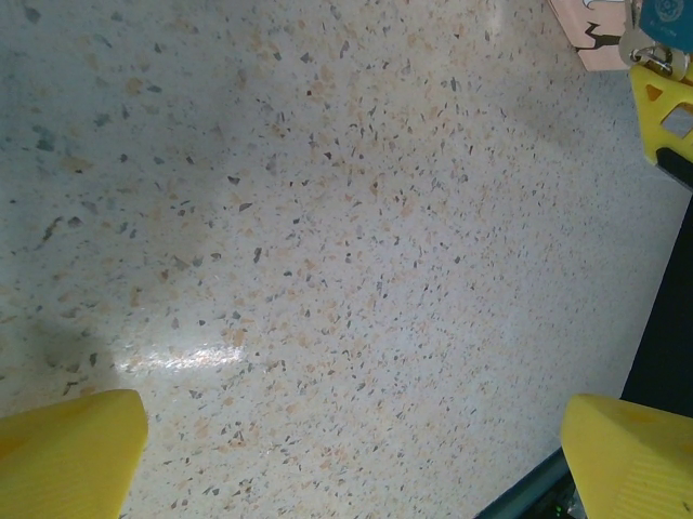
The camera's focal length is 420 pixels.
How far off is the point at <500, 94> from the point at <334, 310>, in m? ~0.116 m
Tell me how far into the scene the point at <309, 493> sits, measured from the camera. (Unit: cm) ~16.1 cm
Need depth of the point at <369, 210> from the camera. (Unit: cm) ~14.2 cm
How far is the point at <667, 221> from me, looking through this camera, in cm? ~48.7 cm
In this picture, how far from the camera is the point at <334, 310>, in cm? ~14.3 cm
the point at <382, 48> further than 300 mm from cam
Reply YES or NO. NO
